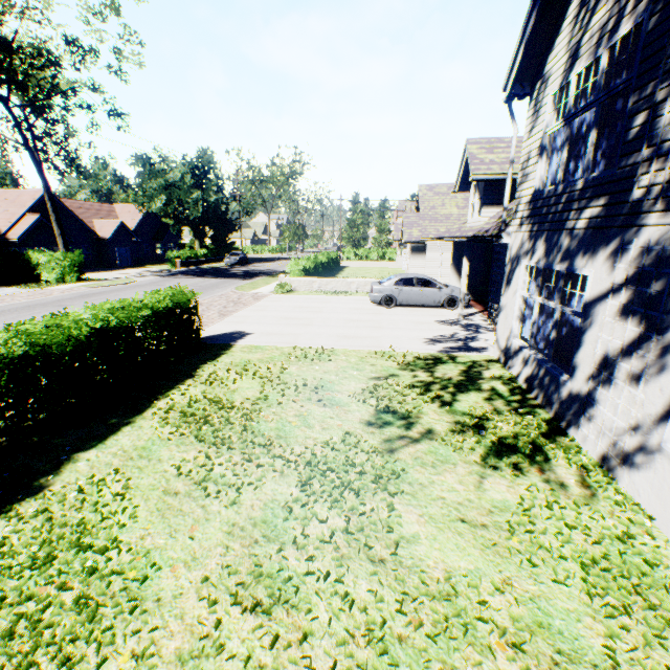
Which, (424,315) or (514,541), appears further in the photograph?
(424,315)

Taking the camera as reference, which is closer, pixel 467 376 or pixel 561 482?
pixel 561 482

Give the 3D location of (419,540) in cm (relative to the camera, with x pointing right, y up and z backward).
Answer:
(97, -237, -387)

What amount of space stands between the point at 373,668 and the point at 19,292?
28.0 meters

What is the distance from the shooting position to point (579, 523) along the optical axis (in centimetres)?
407

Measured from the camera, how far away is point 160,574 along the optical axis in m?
3.47

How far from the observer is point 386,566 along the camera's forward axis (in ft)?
11.7

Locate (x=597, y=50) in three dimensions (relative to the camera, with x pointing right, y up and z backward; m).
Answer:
(4.37, 4.74, -5.58)

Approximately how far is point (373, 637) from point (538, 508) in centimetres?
276

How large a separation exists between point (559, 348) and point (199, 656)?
24.6 ft

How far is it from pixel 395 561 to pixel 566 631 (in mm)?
1560

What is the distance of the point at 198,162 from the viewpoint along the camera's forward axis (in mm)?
43969

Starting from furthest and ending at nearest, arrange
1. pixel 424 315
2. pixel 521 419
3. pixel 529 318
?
pixel 424 315
pixel 529 318
pixel 521 419

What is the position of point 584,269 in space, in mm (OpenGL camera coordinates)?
(4239, 1111, -5688)

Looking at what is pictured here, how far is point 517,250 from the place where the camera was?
8.53 m

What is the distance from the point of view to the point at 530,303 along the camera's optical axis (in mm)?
8289

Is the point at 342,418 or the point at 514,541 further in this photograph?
the point at 342,418

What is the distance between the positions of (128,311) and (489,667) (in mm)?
8841

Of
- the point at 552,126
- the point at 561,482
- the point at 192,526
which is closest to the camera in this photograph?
the point at 192,526

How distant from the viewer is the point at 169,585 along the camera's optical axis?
132 inches

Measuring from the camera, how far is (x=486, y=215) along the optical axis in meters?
12.5

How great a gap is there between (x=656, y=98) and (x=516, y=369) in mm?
5582

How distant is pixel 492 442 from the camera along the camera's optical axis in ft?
18.7
